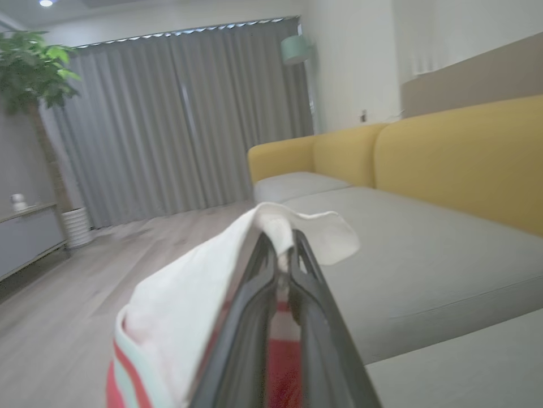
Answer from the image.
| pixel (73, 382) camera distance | 0.919 meters |
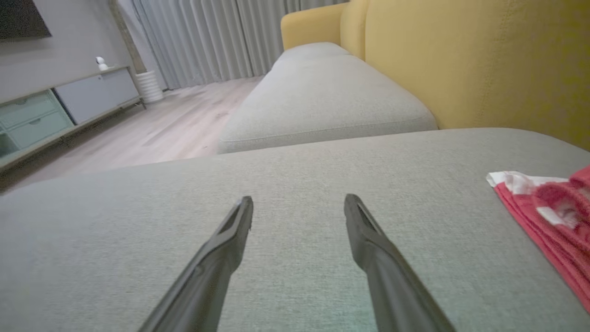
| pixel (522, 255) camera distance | 0.162 meters |
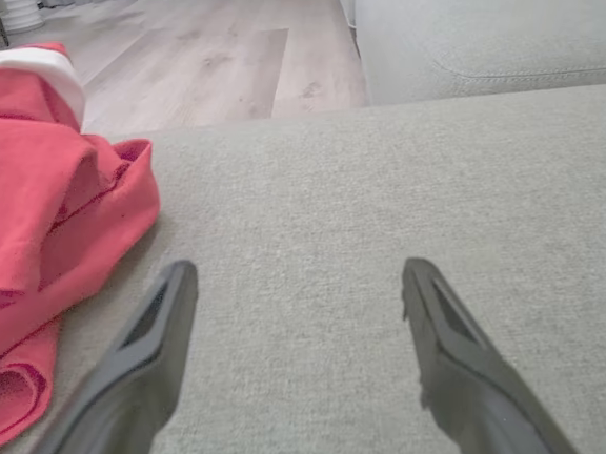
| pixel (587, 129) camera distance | 0.315 meters |
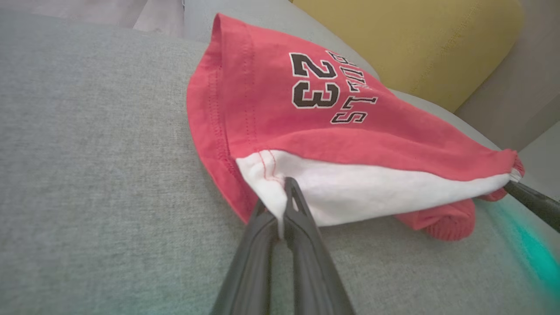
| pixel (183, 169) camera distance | 0.120 meters |
